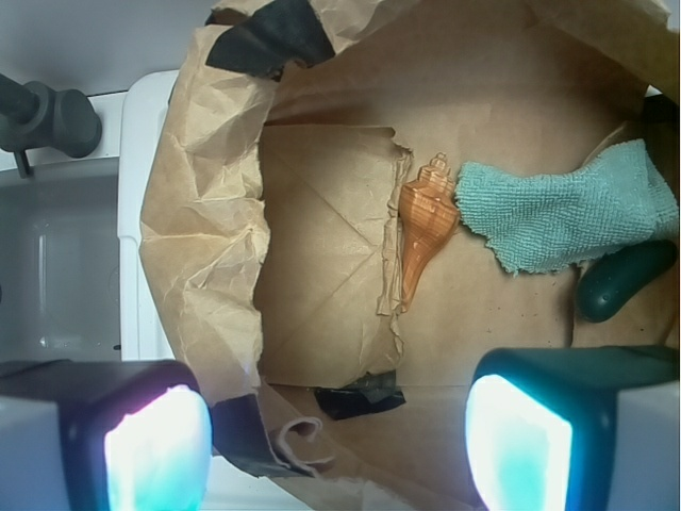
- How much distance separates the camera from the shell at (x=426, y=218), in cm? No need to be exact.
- Approximately 18cm.
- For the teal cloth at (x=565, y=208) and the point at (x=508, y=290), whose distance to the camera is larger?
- The point at (x=508, y=290), by depth.
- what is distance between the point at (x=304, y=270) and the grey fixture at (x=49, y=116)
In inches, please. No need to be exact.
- My estimate is 7in.
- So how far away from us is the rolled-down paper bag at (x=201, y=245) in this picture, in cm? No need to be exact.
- I'd say 11cm.
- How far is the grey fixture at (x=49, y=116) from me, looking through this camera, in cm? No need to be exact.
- The grey fixture at (x=49, y=116) sits about 21cm away.
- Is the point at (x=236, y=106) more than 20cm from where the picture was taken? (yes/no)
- No.
